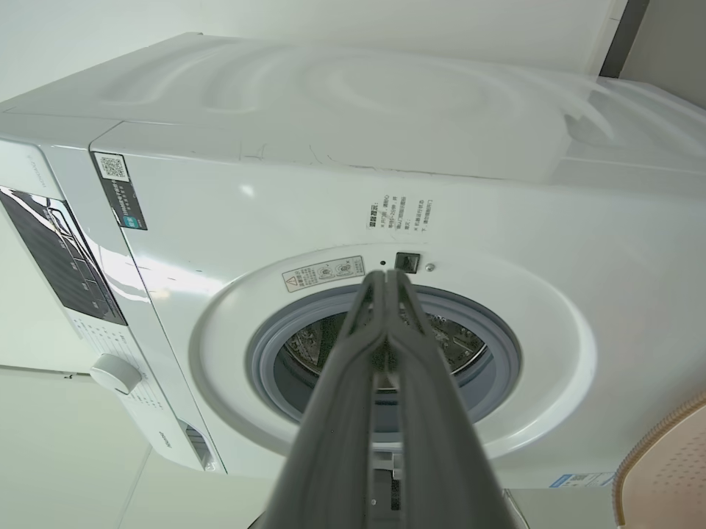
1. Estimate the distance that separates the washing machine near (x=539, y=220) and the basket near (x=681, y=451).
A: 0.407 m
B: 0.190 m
A
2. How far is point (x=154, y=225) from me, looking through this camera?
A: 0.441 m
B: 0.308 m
B
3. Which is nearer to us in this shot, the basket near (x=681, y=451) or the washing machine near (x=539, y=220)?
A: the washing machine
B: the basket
A
